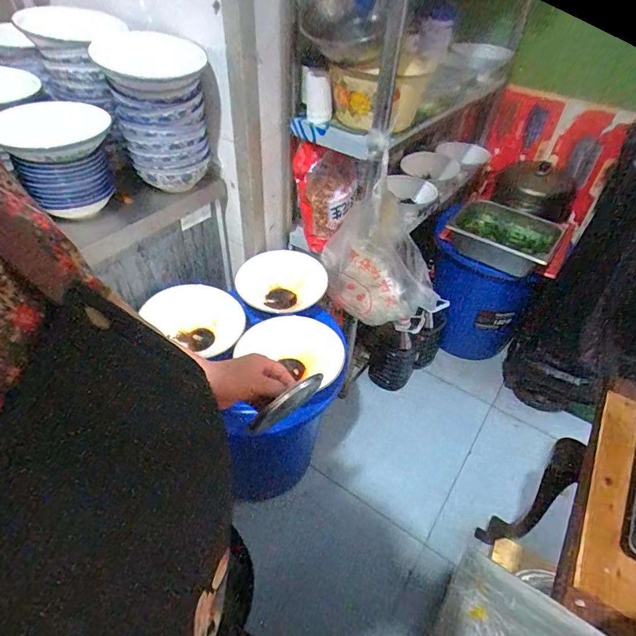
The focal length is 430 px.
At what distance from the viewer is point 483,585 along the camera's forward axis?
0.456 metres

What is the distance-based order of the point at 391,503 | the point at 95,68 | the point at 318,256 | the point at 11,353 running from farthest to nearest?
the point at 391,503, the point at 318,256, the point at 95,68, the point at 11,353

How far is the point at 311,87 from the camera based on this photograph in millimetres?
966

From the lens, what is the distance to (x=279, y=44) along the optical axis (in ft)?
3.148

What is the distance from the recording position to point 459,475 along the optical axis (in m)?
1.312

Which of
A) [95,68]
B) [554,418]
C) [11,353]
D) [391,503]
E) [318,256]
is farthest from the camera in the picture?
[554,418]

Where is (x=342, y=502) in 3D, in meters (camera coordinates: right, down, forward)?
(0.075, 0.555, 1.276)

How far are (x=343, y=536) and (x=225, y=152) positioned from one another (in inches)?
43.12

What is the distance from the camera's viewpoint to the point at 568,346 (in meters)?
1.375

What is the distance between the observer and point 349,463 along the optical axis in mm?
1350

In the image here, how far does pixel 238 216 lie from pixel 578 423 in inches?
48.35

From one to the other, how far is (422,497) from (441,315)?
24.17 inches

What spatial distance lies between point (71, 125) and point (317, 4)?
0.610 m

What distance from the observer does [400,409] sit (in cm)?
148.7

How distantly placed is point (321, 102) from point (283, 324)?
1.711 feet

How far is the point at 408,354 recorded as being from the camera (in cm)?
141.8

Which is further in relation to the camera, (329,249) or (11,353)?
(329,249)

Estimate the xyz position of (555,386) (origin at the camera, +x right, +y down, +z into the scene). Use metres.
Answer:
(0.757, 0.218, 1.355)

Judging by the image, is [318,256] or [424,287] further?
[318,256]

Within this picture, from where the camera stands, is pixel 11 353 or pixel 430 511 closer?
pixel 11 353

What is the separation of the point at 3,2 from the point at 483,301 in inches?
65.75

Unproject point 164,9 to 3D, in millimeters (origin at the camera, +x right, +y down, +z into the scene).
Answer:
(-350, -705, 971)

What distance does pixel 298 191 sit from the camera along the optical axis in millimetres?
1099
